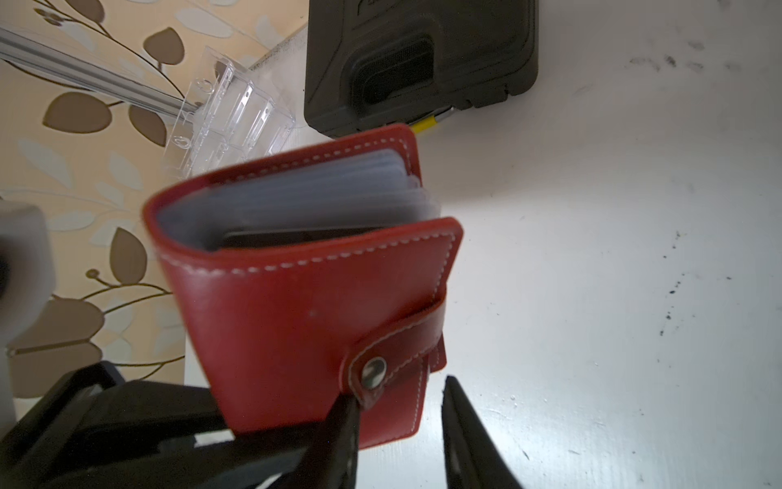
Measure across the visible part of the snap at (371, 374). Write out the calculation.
Real size ≈ 1.0 cm
Edge pixels: (364, 386), (383, 358)
Size in pixels = √((383 - 364)² + (386 - 358)²) = 34 px
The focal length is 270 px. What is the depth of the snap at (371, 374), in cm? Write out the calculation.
Distance = focal length × real size / size in pixels = 270 × 1.0 / 34 = 7.9 cm
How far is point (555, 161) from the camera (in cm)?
22.2
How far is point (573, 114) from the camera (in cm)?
21.7
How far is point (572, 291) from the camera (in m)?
0.210
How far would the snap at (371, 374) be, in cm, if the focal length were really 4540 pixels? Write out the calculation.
Distance = focal length × real size / size in pixels = 4540 × 1.0 / 34 = 133.5 cm
